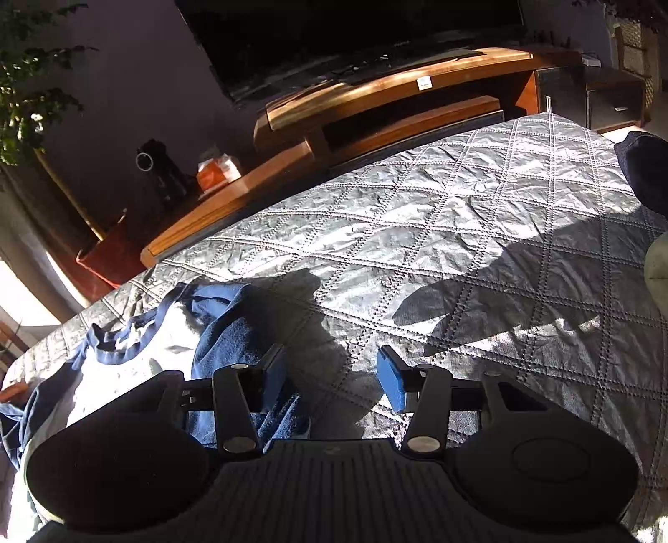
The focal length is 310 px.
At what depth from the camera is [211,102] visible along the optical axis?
801 millimetres

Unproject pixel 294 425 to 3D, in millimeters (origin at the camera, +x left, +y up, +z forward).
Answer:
(20, -76, 151)

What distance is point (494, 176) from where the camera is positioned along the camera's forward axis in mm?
259

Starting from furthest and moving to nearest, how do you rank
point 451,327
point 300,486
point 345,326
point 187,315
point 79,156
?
1. point 79,156
2. point 187,315
3. point 345,326
4. point 451,327
5. point 300,486

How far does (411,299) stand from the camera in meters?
0.200

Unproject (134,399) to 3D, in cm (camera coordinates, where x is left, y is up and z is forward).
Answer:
(5.3, -3.2, 6.6)

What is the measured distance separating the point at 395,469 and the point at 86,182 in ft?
3.838

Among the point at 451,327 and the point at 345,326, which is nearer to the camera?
the point at 451,327

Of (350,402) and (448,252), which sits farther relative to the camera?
(448,252)

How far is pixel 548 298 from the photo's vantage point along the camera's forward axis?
0.160m

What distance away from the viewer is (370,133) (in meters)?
0.759

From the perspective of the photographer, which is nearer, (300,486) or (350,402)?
(300,486)

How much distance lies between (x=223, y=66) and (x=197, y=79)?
13.8cm

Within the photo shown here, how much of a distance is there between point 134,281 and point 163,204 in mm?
693

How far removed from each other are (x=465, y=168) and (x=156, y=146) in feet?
3.101

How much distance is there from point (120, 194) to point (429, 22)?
1164 mm

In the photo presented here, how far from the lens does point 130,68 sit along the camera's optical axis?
64.1 cm

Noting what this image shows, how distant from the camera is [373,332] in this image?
0.635 ft

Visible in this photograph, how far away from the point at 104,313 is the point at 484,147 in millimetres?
527

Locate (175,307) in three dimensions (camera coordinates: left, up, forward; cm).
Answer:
(15.0, -2.6, 27.2)

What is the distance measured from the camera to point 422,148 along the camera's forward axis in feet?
1.108

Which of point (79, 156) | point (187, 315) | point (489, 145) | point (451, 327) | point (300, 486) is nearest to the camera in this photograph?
point (300, 486)

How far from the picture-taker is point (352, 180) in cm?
33.2
